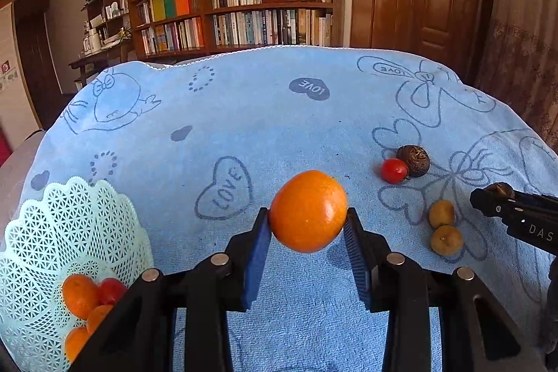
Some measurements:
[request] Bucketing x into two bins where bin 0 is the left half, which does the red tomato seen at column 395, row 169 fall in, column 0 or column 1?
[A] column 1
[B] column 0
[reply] [A]
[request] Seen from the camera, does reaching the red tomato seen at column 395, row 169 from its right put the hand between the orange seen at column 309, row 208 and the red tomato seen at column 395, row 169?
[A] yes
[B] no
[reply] [B]
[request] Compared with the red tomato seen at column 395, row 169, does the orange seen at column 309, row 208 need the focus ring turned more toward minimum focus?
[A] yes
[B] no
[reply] [A]
